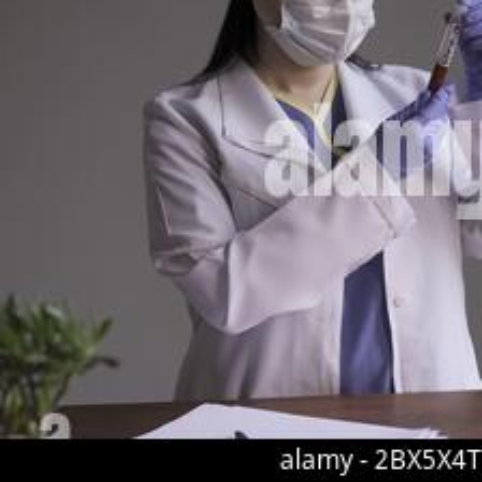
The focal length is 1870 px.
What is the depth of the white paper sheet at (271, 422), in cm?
196.0
